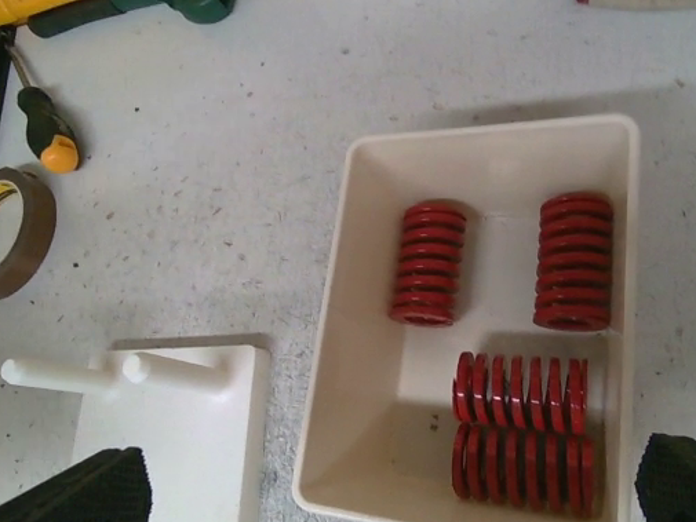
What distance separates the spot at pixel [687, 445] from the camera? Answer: approximately 0.078 m
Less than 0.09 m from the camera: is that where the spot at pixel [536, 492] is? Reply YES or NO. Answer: NO
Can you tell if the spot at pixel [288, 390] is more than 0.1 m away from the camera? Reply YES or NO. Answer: YES
